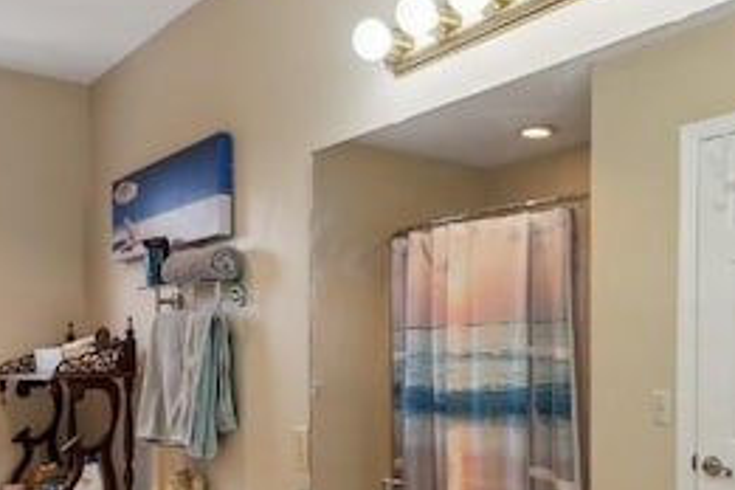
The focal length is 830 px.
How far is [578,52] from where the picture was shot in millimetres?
1451

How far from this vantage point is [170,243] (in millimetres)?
2700

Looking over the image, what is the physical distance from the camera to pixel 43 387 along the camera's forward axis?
3206 millimetres

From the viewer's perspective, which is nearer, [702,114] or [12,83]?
[702,114]

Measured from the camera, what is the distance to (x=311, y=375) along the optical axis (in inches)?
80.2

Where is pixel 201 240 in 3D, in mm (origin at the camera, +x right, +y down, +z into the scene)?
(-489, -3, 2530)

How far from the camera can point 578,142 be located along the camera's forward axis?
1453mm

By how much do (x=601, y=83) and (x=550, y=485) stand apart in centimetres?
71

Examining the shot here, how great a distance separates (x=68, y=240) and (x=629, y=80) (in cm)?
261

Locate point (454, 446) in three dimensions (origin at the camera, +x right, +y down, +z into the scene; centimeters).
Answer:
(18, 42, 168)

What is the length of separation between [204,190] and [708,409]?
1701 mm

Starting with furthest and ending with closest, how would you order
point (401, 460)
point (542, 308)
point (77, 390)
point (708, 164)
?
point (77, 390)
point (401, 460)
point (542, 308)
point (708, 164)

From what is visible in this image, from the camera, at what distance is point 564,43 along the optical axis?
4.87 feet

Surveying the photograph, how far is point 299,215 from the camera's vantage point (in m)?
2.13

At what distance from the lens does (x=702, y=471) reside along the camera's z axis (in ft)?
3.90

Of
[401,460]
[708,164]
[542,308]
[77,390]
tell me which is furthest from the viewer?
[77,390]

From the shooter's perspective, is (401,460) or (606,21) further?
(401,460)

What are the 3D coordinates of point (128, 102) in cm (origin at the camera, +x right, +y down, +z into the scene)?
(-86, -50, 317)

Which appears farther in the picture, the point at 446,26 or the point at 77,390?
the point at 77,390

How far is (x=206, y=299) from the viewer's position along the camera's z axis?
249 cm

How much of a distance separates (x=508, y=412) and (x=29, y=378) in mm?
2113

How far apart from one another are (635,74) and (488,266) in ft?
1.50

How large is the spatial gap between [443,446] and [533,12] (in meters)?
0.87
